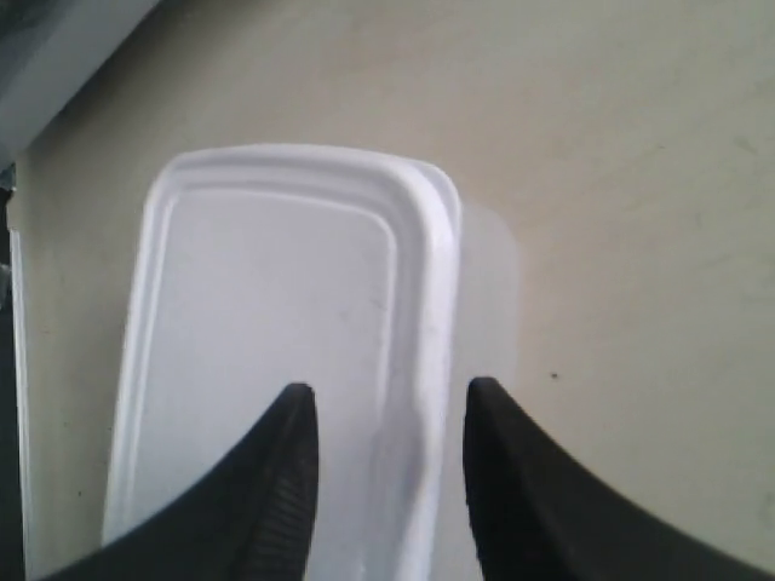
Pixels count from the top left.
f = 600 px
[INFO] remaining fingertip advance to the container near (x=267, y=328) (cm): 6.2
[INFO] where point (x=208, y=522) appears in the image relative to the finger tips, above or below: below
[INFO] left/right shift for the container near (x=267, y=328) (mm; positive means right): -37
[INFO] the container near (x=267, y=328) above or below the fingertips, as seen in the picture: above
